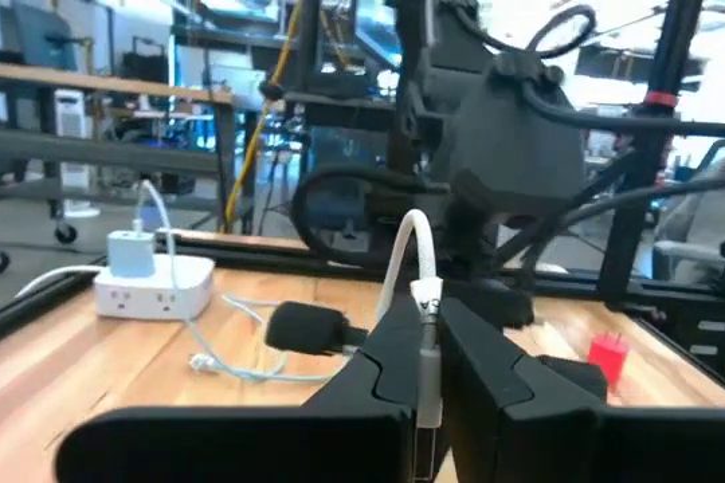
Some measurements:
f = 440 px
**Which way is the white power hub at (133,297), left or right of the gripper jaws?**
Left.

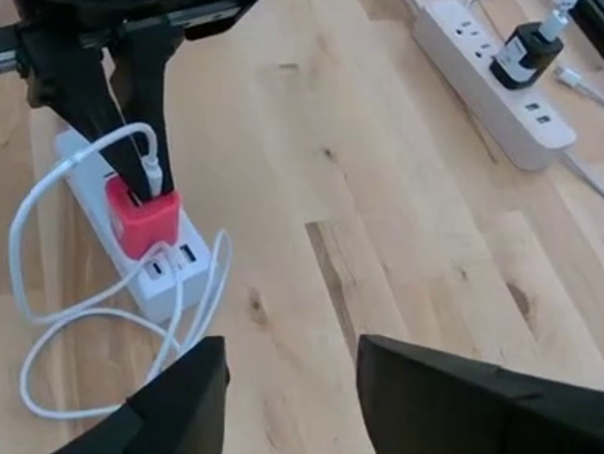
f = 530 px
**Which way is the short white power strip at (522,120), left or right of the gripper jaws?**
Right.

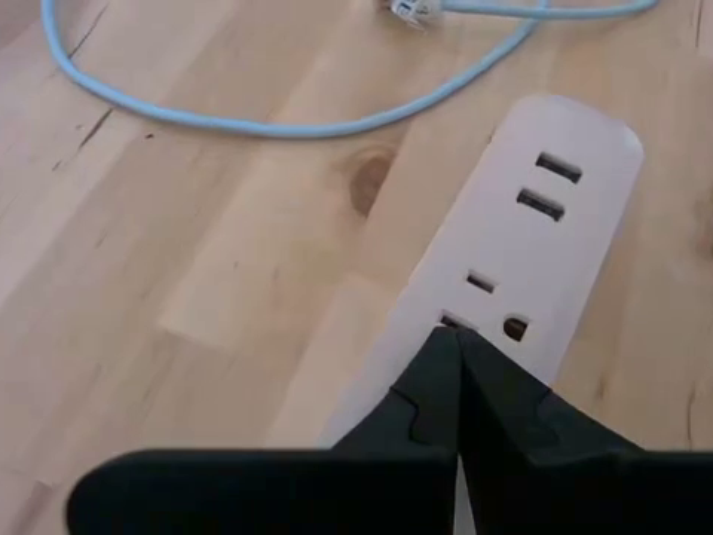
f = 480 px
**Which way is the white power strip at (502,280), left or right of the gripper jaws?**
Right.

